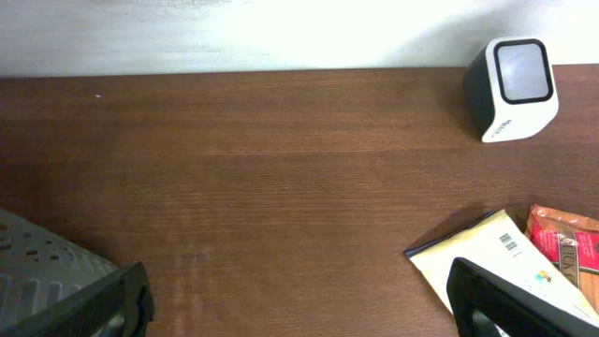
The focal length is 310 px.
<question>Is the grey basket near (49, 267) left or right of the gripper, and by how much (mm)? Roughly is fine. Answer in a sentence.</question>
<answer>Measured left/right from the fingertips, the grey basket near (49, 267) sits 181 millimeters to the left.</answer>
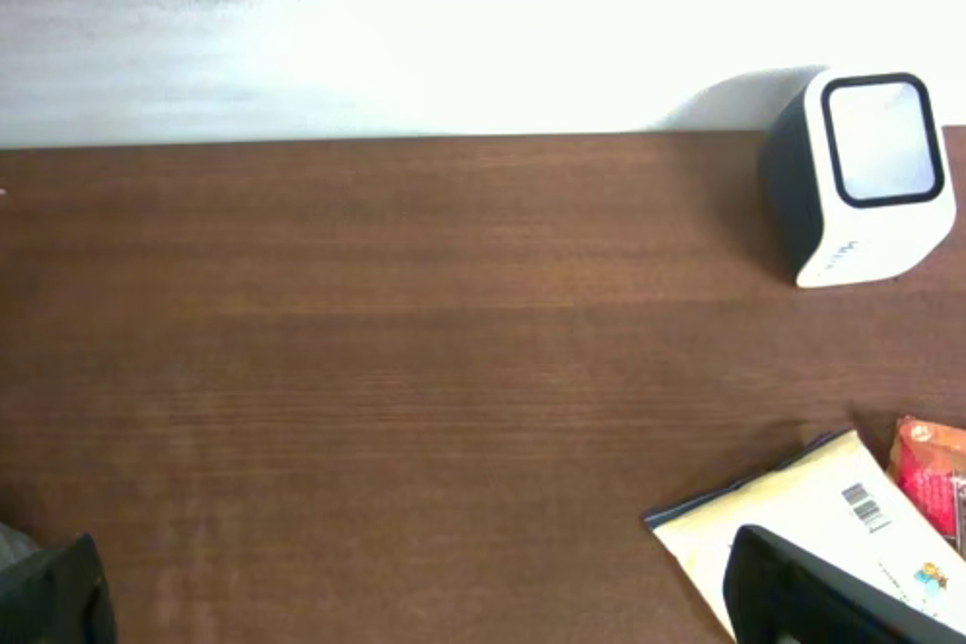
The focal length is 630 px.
<question>Is the printed barcode near (856, 495) left or right of the gripper, and by how much (mm)? Roughly is fine. Answer in a sentence.</question>
<answer>Measured left/right from the fingertips, the printed barcode near (856, 495) sits 242 millimeters to the right.</answer>
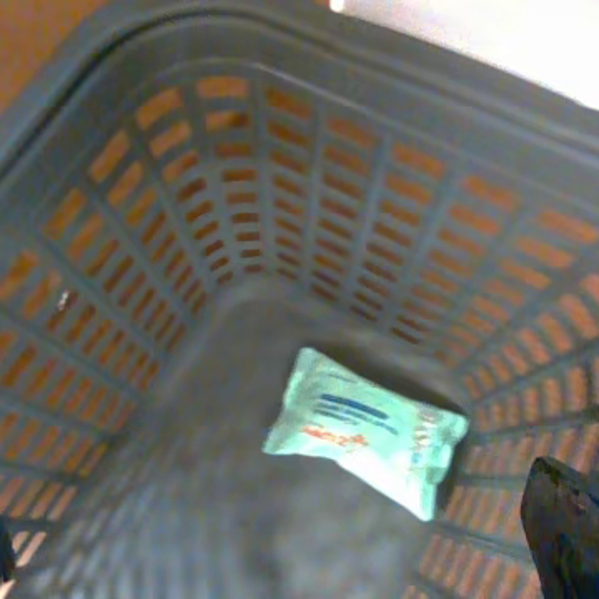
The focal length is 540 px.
<question>Is the teal packet near (350, 423) left or right of the gripper, and by how much (mm)? Roughly is fine. Answer in a sentence.</question>
<answer>Measured left/right from the fingertips, the teal packet near (350, 423) sits 65 millimeters to the right.</answer>
